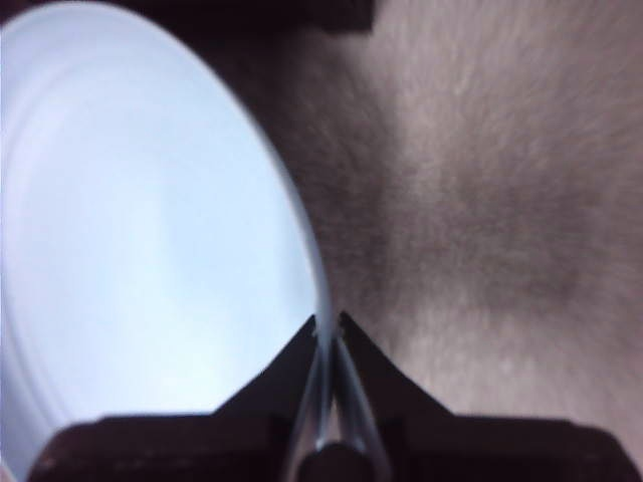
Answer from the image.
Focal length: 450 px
1. Of the point at column 350, row 141 and the point at column 566, row 16, which one is farther from the camera?
the point at column 350, row 141
2. What depth does the camera see the point at column 250, row 260 at, in m?
0.165m
3. How much deeper does the point at column 207, row 56 sit in the image than the point at column 612, row 29, in m?
0.050m
4. Compute the depth of the point at column 381, row 340 in camera coordinates. [m]
0.166m
5. Say whether the point at column 601, row 19 is located less than 0.2m from the camera that shot this.
yep
